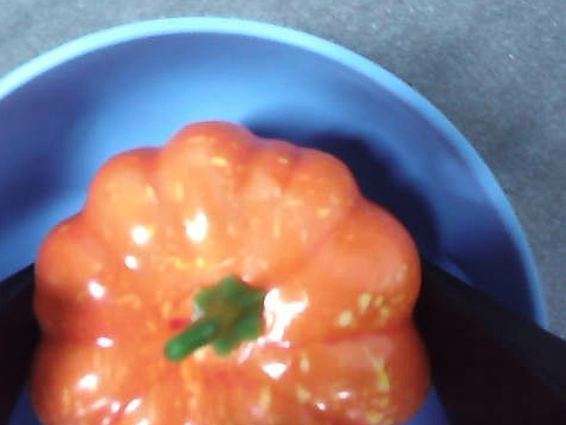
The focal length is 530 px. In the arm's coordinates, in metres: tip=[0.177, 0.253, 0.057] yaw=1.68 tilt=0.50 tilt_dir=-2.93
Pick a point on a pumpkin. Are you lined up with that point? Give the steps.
Pumpkin: at (230, 310)
Where the gripper would land: (232, 275)
Gap right in the picture ≈ 0.001 m
Gap up in the picture ≈ -0.002 m
Picture right, in the arm's axes = (cos(yaw), sin(yaw)) = (cos(1.68), sin(1.68)) = (-0.109, 0.994)
Picture up, in the arm's axes = (-sin(yaw), cos(yaw)) = (-0.994, -0.109)
Move = gap right × picture right + gap up × picture up = 0.001 × (-0.109, 0.994) + (-0.002) × (-0.994, -0.109) = (0.002, 0.001) m
Goal = tip + move = (0.177, 0.253) + (0.002, 0.001) = (0.179, 0.254) m
Length of the move = √(0.002² + 0.001²) = 0.002 m
Lined up (within 0.02 m)? 0.002 < 0.02, so yes
